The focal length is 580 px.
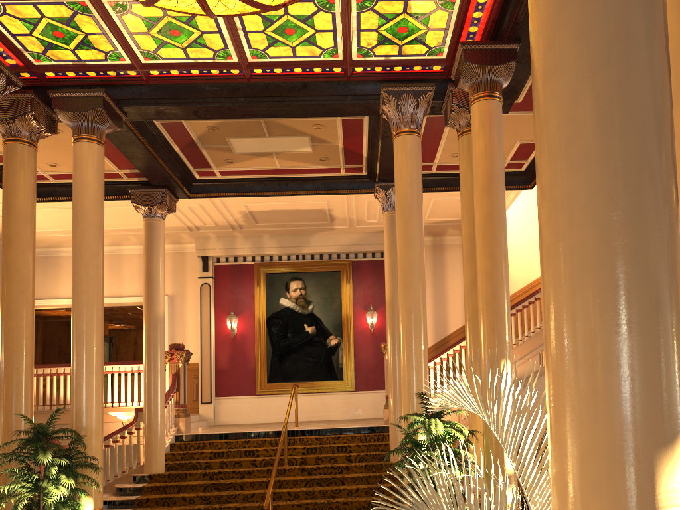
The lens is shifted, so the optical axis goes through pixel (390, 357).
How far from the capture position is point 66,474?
6096 millimetres

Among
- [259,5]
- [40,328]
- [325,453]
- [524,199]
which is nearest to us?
[259,5]

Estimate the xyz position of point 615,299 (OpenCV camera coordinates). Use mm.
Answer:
(545, -139, 1371)

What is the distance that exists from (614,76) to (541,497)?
131 cm

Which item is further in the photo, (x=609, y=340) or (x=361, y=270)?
(x=361, y=270)

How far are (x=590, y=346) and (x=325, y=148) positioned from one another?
8913 millimetres

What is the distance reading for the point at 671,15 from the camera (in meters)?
2.42

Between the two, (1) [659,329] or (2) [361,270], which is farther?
(2) [361,270]

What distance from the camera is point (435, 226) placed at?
573 inches

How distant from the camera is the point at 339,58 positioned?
22.8ft

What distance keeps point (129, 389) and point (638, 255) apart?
1140 centimetres

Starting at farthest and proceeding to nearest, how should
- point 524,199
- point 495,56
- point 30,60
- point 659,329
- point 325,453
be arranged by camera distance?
point 524,199 > point 325,453 > point 30,60 > point 495,56 > point 659,329

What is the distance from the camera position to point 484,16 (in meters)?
6.28

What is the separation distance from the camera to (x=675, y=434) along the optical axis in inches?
53.5

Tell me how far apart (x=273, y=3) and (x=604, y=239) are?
5411mm

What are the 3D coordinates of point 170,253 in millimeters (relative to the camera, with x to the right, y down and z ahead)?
(-5715, -2766, 15280)

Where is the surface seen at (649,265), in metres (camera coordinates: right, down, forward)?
(0.62, -0.22, 1.37)

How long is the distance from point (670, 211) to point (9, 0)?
700 centimetres

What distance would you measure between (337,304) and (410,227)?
8.19m

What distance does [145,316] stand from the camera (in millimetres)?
10065

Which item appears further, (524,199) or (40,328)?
(40,328)

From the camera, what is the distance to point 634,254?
137cm

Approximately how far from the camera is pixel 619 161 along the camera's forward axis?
4.55ft
